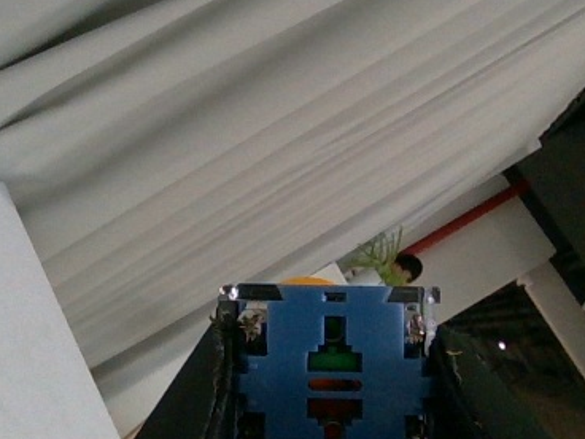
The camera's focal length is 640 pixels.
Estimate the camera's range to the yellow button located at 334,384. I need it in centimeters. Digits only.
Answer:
9.5
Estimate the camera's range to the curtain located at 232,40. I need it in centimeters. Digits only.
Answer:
79.1
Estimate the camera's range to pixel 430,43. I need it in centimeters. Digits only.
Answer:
110.5
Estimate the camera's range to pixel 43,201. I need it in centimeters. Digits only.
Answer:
104.1
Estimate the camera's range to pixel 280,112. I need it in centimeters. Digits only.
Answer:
103.2
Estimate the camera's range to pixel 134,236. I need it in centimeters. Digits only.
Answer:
121.1
